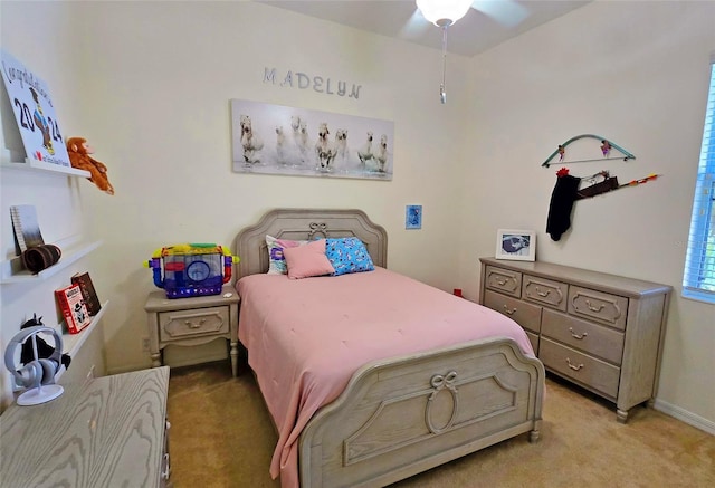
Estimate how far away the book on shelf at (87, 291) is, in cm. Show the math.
Edges: (76, 273), (98, 312)
Real size ≈ 23.3 cm
Size in the image = sqrt((98 - 76)^2 + (312 - 273)^2) = 45 px
Focal length ≈ 350 px
Distance from the camera = focal length * real size / size in the image = 350 * 23.3 / 45 = 181.2 cm
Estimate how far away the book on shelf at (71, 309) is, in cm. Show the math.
Edges: (64, 287), (81, 331)
Real size ≈ 21.3 cm
Size in the image = sqrt((81 - 64)^2 + (331 - 287)^2) = 47 px
Distance from the camera = focal length * real size / size in the image = 350 * 21.3 / 47 = 158.6 cm
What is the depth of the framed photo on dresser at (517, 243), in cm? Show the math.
Edges: (496, 245), (536, 245)
Real size ≈ 34.8 cm
Size in the image = 536 - 496 = 40 px
Distance from the camera = focal length * real size / size in the image = 350 * 34.8 / 40 = 304.5 cm
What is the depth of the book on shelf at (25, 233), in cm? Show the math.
Edges: (13, 205), (20, 255)
Real size ≈ 18.0 cm
Size in the image = sqrt((20 - 13)^2 + (255 - 205)^2) = 50 px
Distance from the camera = focal length * real size / size in the image = 350 * 18.0 / 50 = 126.0 cm
